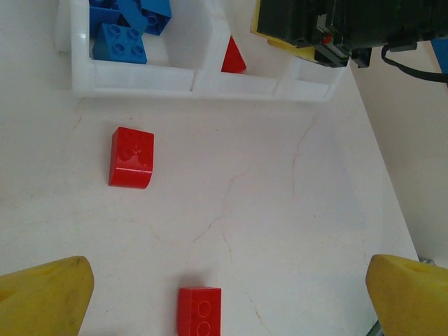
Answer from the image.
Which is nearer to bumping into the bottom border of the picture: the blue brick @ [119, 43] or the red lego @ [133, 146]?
the red lego
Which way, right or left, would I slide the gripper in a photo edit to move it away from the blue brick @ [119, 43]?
right
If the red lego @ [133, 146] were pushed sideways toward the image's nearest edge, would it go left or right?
left
